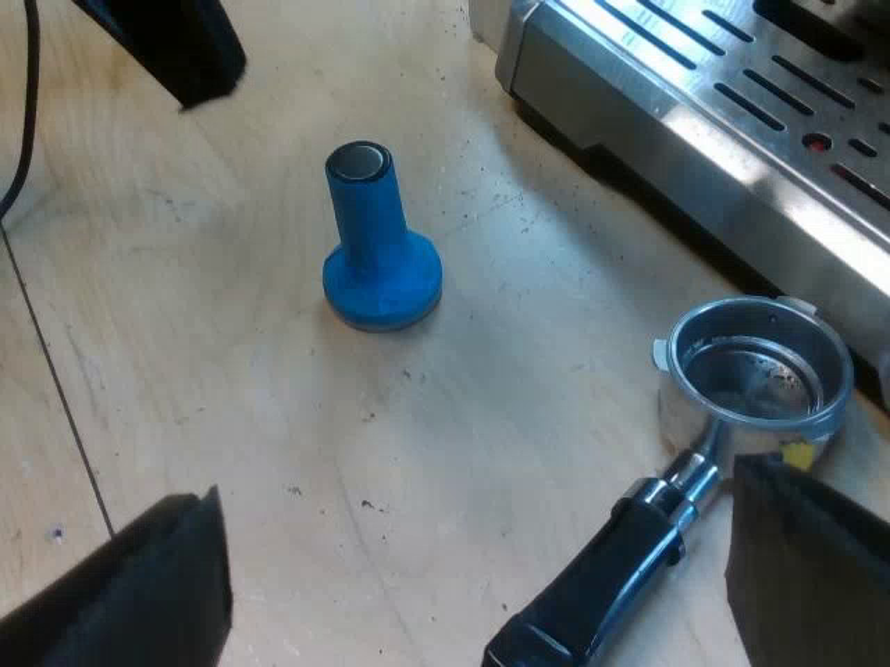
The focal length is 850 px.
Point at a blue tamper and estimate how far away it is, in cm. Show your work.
Location: (381, 277)
Opposite edges: (382, 146), (382, 330)
Apparent span = 330 − 146 = 184 px
Real span ≈ 7.4 cm
Depth = focal length × real span ÷ apparent span = 850 × 7.4 ÷ 184 = 34.2 cm
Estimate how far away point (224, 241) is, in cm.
38.7
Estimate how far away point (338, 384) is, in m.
0.34
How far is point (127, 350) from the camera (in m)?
0.35
